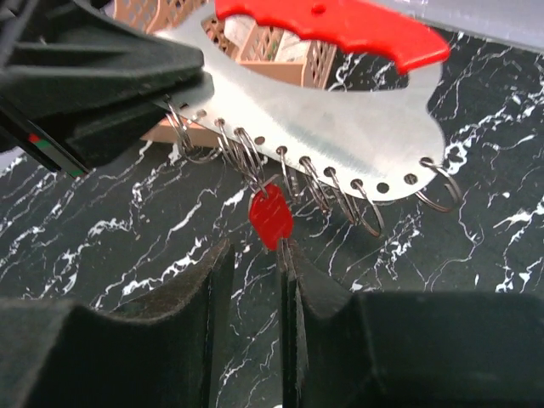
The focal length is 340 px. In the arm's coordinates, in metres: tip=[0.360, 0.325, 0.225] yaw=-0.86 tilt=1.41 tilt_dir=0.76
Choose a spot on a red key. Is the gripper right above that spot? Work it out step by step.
Red key: pixel (272, 218)
Going straight down, the gripper lands at: (317, 325)
Error right in the image: about 0.009 m, after correcting for the viewing angle (in raw pixels, the point is left of the landing spot)
Error up in the image: about 0.013 m
Image right, in the arm's axes = (cos(yaw), sin(yaw)) = (cos(-0.86), sin(-0.86)) = (0.652, -0.758)
Image up, in the arm's axes = (-sin(yaw), cos(yaw)) = (0.758, 0.652)
Move = error right * image right + error up * image up = 0.009 * (0.652, -0.758) + 0.013 * (0.758, 0.652) = (0.016, 0.002) m
Goal = tip + move = (0.360, 0.325) + (0.016, 0.002) = (0.376, 0.327) m
Length of the move = sqrt(0.016^2 + 0.002^2) = 0.016 m
Lined up (within 0.02 m)? 0.016 < 0.02, so yes
